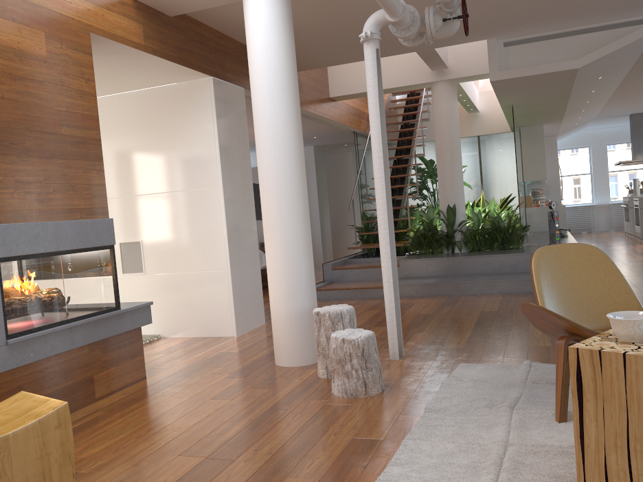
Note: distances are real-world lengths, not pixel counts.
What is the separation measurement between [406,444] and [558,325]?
2.86ft

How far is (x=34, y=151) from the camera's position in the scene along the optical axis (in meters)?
3.34

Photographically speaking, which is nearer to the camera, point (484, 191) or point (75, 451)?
point (75, 451)

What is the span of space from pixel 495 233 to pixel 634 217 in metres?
5.80

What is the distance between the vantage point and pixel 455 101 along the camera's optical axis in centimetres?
781

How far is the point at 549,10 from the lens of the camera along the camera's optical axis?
563 centimetres

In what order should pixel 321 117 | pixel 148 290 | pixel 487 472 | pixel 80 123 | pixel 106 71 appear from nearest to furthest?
pixel 487 472, pixel 80 123, pixel 106 71, pixel 148 290, pixel 321 117

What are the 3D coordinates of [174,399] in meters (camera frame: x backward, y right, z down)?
(-3.57, -0.86, 0.93)

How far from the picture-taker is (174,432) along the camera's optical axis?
3006 millimetres

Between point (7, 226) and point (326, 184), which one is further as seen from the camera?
point (326, 184)

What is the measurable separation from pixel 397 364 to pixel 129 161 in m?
3.20

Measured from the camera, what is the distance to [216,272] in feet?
17.7

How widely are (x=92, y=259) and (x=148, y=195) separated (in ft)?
6.37

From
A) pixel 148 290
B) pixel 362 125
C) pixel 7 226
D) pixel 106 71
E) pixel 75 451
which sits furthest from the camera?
pixel 362 125

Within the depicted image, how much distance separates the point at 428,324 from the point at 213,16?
10.3ft

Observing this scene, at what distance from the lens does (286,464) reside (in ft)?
8.18

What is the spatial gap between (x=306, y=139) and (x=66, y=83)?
7.34 m

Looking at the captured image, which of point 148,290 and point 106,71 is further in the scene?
point 148,290

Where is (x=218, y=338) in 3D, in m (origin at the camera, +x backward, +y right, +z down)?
(-5.37, -0.91, 0.86)

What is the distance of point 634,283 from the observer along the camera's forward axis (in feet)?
21.2

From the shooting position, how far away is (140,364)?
13.4 ft

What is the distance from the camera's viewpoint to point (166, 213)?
552 centimetres

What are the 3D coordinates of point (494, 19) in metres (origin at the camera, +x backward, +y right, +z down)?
(-5.77, 1.64, -2.10)
